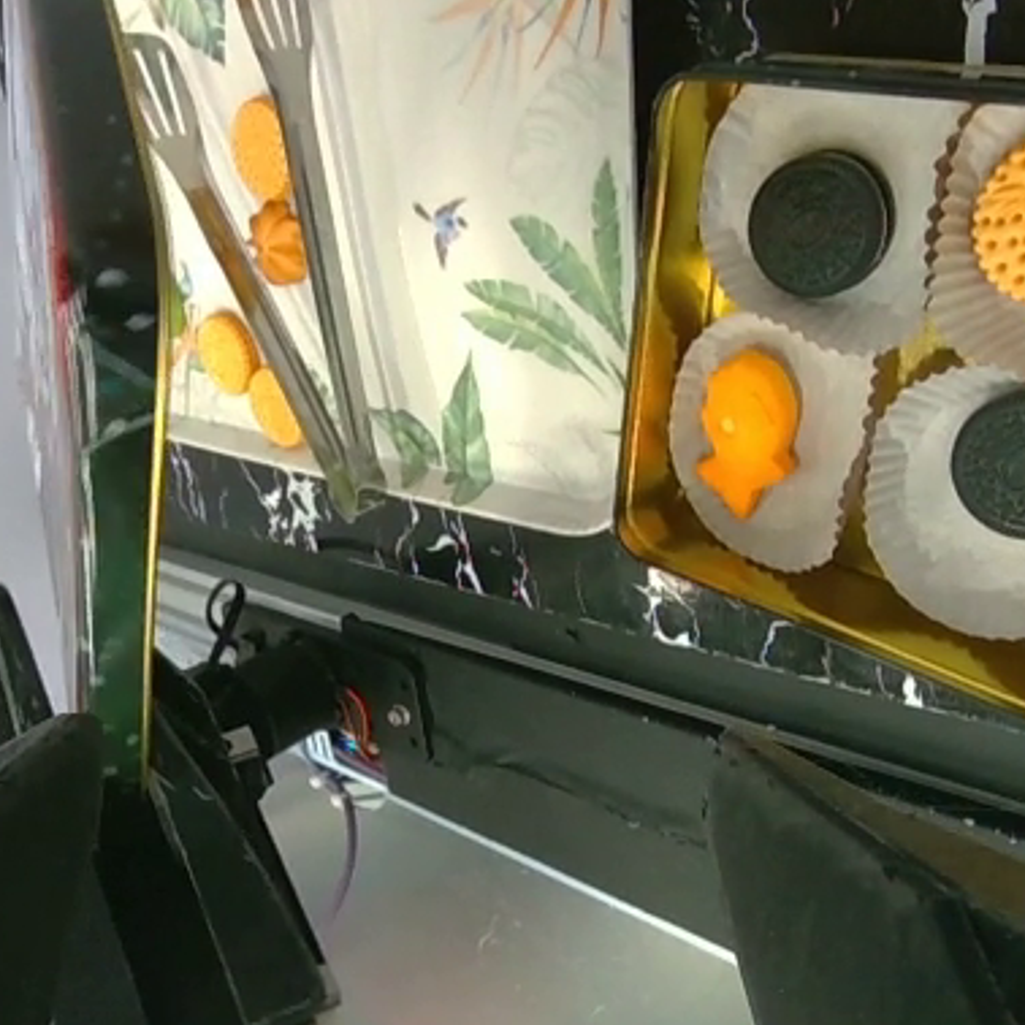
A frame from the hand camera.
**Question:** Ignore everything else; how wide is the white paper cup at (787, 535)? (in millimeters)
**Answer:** Around 68 millimeters across.

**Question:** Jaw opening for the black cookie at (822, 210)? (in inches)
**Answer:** Best guess: 1.8 inches.

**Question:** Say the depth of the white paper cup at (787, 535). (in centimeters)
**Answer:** About 38.8 centimeters from the camera.

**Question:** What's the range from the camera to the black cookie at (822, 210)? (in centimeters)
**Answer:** 33.6 centimeters, roughly.

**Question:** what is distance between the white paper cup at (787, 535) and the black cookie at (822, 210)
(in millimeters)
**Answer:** About 114 millimeters, straight-line.

